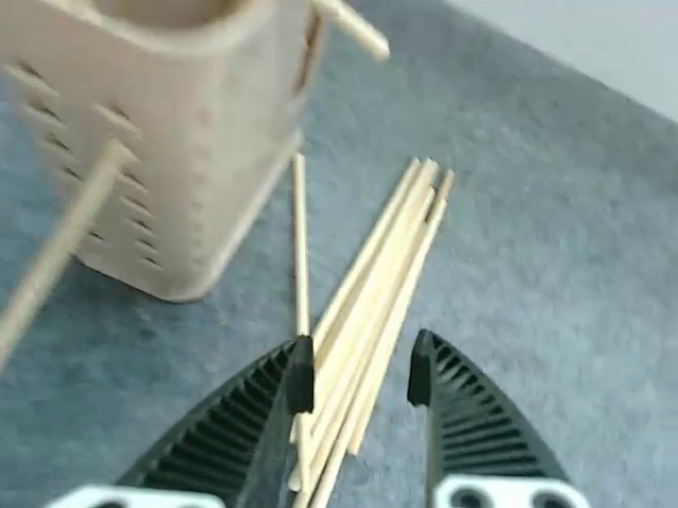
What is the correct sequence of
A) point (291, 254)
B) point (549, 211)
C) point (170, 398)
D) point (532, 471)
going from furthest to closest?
1. point (549, 211)
2. point (291, 254)
3. point (170, 398)
4. point (532, 471)

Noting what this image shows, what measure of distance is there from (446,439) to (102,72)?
0.121 m

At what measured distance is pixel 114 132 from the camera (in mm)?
143

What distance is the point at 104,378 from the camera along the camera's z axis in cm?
20.5

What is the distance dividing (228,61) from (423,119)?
0.757 ft

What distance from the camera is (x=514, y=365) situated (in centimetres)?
26.6

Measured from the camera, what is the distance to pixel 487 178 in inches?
12.95

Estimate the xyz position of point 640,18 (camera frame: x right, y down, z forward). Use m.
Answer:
(0.238, -0.194, 0.391)

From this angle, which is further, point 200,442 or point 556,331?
point 556,331

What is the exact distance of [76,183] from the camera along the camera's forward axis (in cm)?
17.5

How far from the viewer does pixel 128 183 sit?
0.159 metres

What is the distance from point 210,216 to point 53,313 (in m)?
0.091

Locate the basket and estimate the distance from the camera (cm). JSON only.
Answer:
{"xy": [160, 159], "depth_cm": 14.6}

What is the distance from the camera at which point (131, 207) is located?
0.564 feet

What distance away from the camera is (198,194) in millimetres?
163

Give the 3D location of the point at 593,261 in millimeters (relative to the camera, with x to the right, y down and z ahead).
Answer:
(163, 5, 322)

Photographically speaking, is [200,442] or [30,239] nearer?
[200,442]

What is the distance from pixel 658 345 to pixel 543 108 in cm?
19.6
